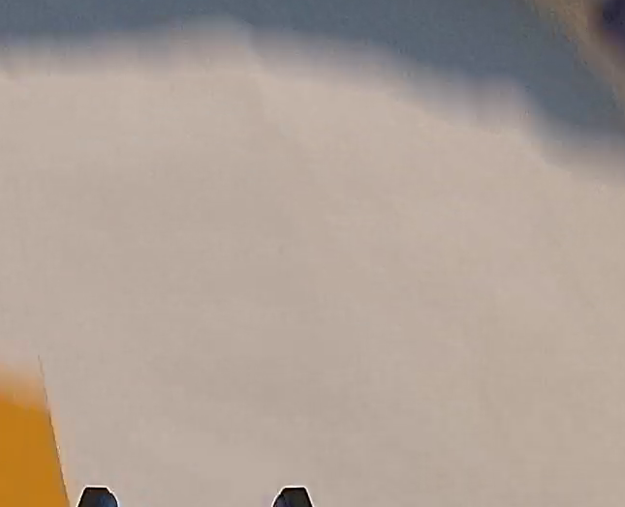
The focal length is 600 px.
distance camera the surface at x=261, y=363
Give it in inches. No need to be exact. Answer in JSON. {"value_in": 8}
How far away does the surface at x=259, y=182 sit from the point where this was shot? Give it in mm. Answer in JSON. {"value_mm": 259}
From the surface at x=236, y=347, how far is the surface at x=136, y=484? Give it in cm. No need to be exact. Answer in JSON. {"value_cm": 6}
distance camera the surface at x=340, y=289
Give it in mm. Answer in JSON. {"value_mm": 246}
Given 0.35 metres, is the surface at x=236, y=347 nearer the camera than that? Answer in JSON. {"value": true}
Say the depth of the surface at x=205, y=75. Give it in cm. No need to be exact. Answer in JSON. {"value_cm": 29}
